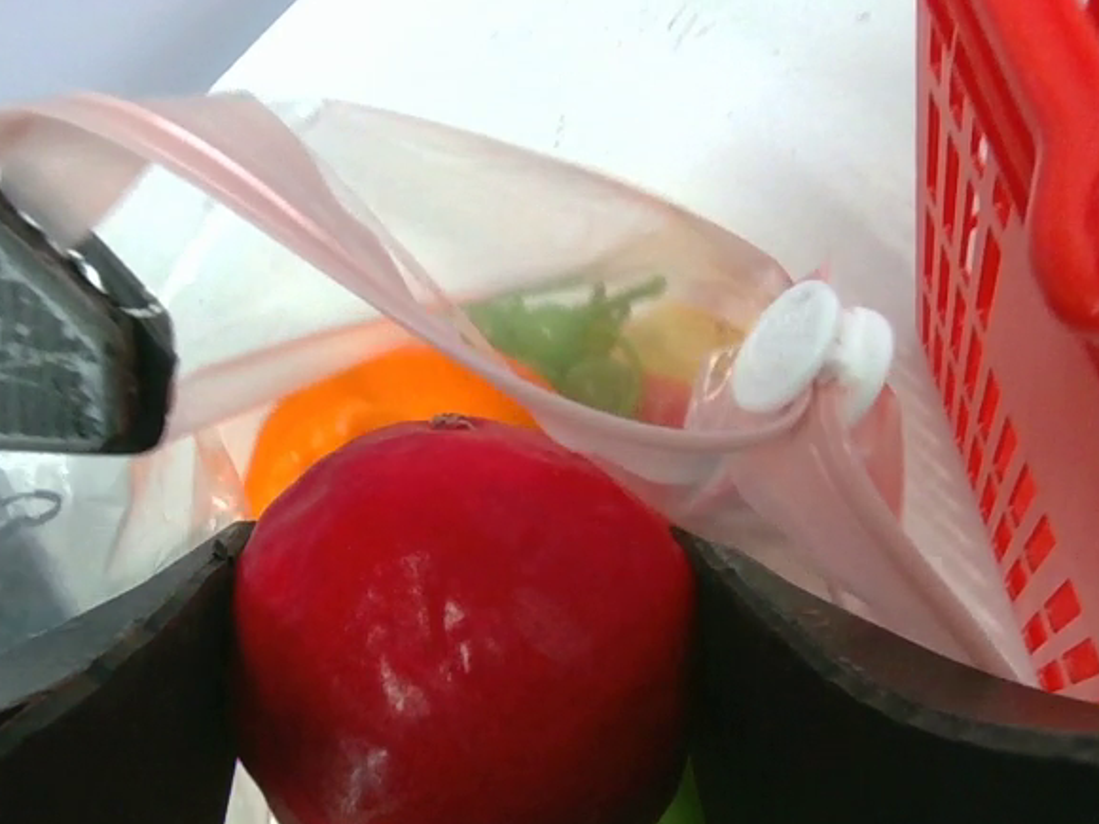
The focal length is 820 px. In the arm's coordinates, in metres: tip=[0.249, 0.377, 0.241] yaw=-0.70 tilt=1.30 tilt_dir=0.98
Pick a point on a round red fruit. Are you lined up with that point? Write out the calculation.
Round red fruit: at (465, 646)
Spot straight below the gripper: (455, 535)
Error right in the picture ≈ 0.019 m
Error up in the picture ≈ -0.027 m
Picture right, in the arm's axes = (cos(yaw), sin(yaw)) = (cos(-0.70), sin(-0.70)) = (0.765, -0.644)
Picture up, in the arm's axes = (-sin(yaw), cos(yaw)) = (0.644, 0.765)
Move = error right * picture right + error up * picture up = 0.019 * (0.765, -0.644) + (-0.027) * (0.644, 0.765) = (-0.003, -0.033) m
Goal = tip + move = (0.249, 0.377) + (-0.003, -0.033) = (0.246, 0.344) m
Distance to move = sqrt((-0.003)^2 + (-0.033)^2) = 0.033 m
Lined up (within 0.02 m)? 0.033 >= 0.02, so no
